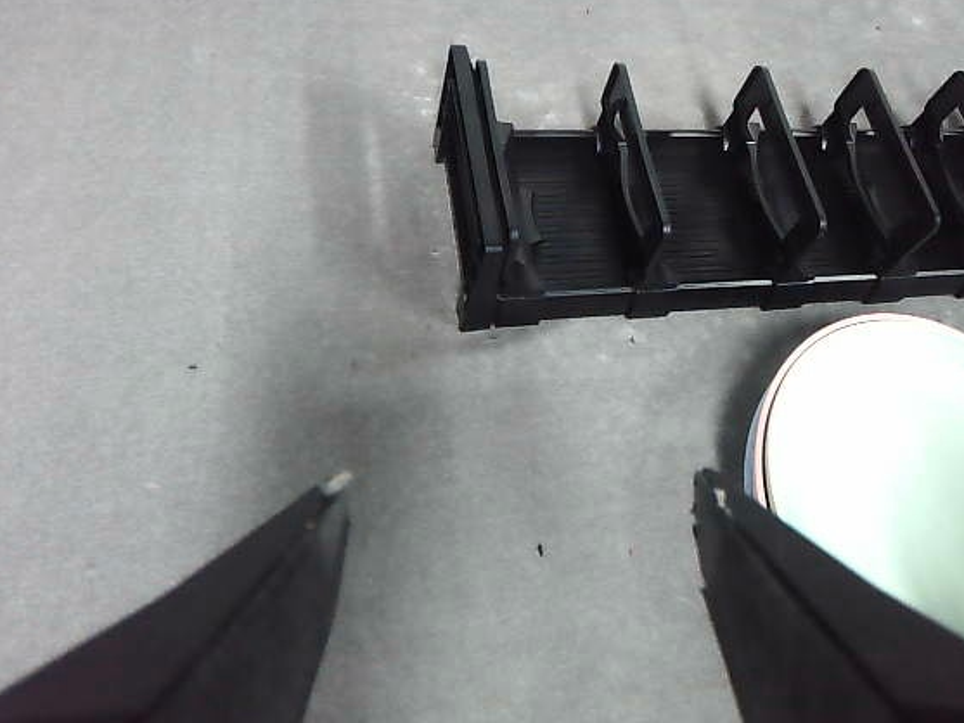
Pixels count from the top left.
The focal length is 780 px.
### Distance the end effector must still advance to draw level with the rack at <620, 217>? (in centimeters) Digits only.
32.1

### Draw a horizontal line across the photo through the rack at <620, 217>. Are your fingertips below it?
yes

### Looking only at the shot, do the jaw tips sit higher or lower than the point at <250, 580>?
higher

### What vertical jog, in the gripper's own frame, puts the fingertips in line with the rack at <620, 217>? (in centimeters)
3.4 down

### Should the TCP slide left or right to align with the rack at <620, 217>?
right

